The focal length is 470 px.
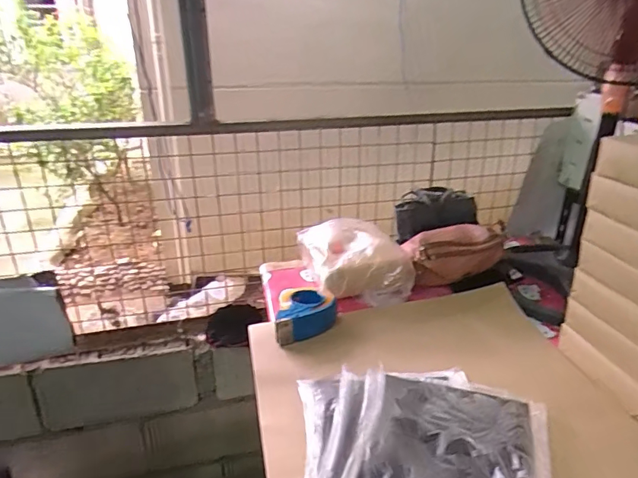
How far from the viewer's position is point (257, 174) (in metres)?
1.231

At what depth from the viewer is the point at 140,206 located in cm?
119.9

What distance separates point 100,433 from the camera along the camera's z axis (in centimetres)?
132.0

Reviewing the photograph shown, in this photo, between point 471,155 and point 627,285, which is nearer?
point 627,285

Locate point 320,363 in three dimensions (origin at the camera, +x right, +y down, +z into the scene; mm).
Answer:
(4, 247, 927)

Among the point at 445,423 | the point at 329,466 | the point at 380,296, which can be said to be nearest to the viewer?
the point at 329,466

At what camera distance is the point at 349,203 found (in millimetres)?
1312

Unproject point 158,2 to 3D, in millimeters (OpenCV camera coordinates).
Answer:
(-658, -974, 1939)

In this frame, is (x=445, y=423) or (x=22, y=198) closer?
(x=445, y=423)

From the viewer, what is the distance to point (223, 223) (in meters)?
1.273

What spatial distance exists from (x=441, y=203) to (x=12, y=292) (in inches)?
43.45

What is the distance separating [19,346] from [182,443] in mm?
542

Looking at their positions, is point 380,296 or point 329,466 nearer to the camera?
point 329,466

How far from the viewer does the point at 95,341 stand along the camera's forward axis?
126.3 centimetres

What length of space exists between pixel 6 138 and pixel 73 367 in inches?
23.12

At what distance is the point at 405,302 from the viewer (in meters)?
1.104

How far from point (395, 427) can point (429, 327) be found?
1.189 feet

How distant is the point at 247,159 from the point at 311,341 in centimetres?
51.4

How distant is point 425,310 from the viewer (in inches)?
42.61

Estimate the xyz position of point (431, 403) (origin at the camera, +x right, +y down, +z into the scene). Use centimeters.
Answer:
(19.0, 27.6, 77.9)

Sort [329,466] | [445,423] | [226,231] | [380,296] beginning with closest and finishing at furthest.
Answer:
[329,466] < [445,423] < [380,296] < [226,231]

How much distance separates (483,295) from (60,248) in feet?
3.380

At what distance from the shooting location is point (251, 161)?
1222 millimetres
